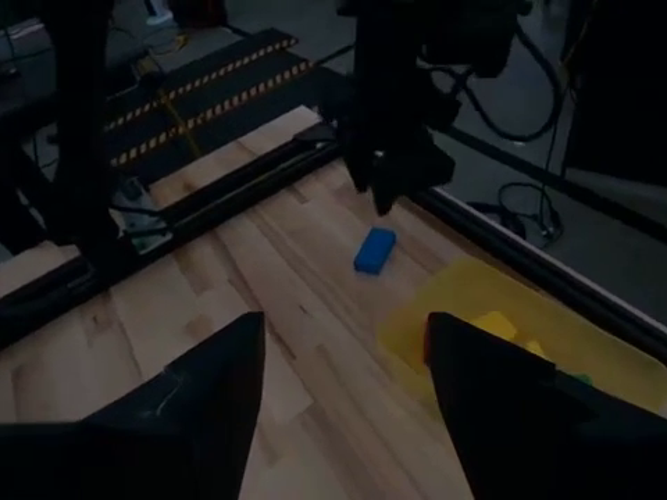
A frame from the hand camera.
How much distance lies between the blue bar seen at (375,247) and the point at (480,170), point to point in feet? Digits only.
Answer:
5.1
Report the depth difference of the point at (480,170) with respect to the blue bar seen at (375,247). Report lengths in feet. Digits only.
Answer:
4.6
How far from the camera would you say the point at (311,63) is in feet? Digits only.
Answer:
9.5
If I'm looking through this camera, how far away is the point at (2,117) in feet? Digits only.
Answer:
2.3
How far does the point at (375,397) lie from the point of view of this shot in feet? Digits only.
Answer:
1.4
The point at (203,125) — depth in feet? Digits only.
Answer:
8.5
What is the direct line distance between the point at (2,117) and the point at (311,63) in feet? Digits only.
Answer:
8.0
How much distance separates the camera from the point at (552,38) in feet? Digits only.
Answer:
8.5
